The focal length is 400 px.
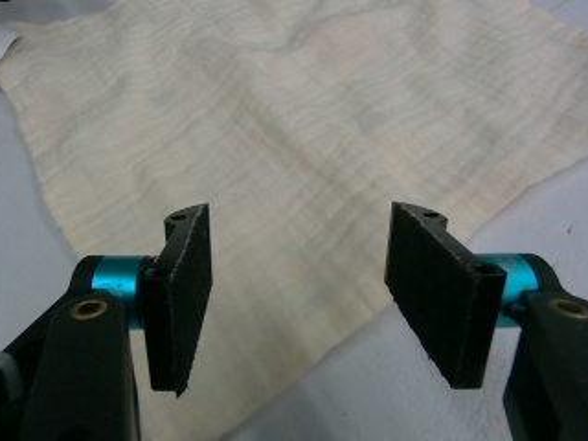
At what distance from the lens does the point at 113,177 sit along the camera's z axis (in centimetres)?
18.0

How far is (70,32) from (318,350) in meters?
0.27

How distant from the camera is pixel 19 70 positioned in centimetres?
23.8

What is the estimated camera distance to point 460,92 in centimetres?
20.4

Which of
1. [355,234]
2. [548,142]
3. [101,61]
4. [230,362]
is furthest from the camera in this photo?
[101,61]

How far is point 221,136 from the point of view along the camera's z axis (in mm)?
191

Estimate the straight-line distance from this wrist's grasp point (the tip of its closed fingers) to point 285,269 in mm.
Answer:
38

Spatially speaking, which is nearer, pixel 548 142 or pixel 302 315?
pixel 302 315

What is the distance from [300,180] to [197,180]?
0.05m

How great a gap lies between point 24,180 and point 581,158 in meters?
0.25

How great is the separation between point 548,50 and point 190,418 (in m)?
0.24

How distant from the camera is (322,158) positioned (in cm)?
18.1

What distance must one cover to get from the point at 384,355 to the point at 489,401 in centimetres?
3.1

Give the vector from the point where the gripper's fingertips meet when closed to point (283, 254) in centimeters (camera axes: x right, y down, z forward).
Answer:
(-0.3, 0.4, 4.0)

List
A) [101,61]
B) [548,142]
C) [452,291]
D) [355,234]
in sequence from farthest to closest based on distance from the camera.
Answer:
[101,61]
[548,142]
[355,234]
[452,291]

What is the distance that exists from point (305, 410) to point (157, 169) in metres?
0.12

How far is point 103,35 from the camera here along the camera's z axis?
255 mm

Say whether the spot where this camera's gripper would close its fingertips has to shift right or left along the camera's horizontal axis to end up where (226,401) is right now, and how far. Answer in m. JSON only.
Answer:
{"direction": "left", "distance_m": 0.020}

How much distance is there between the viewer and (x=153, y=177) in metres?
0.18

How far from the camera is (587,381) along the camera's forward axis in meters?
0.05

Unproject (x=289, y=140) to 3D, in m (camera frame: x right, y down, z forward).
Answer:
(-0.003, -0.037, 0.188)

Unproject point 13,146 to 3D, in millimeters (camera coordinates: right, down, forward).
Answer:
(-148, -40, 198)

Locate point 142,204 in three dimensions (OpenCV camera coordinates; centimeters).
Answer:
(-6.6, -0.7, 16.9)

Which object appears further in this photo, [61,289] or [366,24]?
[366,24]

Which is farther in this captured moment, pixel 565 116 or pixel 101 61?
pixel 101 61

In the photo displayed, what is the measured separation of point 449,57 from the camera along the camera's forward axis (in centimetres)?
22.1

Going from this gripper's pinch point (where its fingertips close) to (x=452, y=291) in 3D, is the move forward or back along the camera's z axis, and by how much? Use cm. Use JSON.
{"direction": "back", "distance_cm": 3.8}
